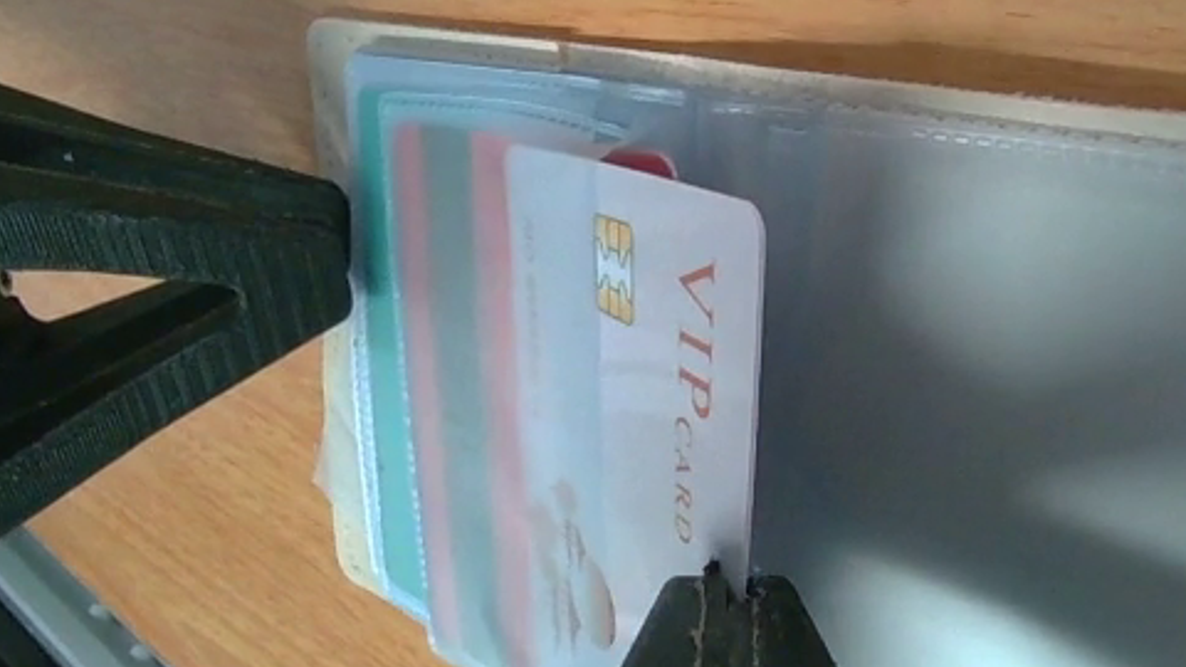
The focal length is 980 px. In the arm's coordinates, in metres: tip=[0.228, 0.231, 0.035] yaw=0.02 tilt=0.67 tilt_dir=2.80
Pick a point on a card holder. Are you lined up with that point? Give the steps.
Card holder: at (1100, 468)
Spot straight below the gripper: (855, 529)
Gap right in the image ≈ 0.026 m
Gap up in the image ≈ 0.014 m
Image right, in the arm's axes = (cos(yaw), sin(yaw)) = (cos(0.02), sin(0.02)) = (1.000, 0.020)
Image up, in the arm's axes = (-sin(yaw), cos(yaw)) = (-0.020, 1.000)
Move = gap right × image right + gap up × image up = 0.026 × (1.000, 0.020) + 0.014 × (-0.020, 1.000) = (0.026, 0.015) m
Goal = tip + move = (0.228, 0.231) + (0.026, 0.015) = (0.254, 0.246) m
Length of the move = √(0.026² + 0.015²) = 0.030 m
Lined up (within 0.02 m)? 0.030 ≥ 0.02, so no
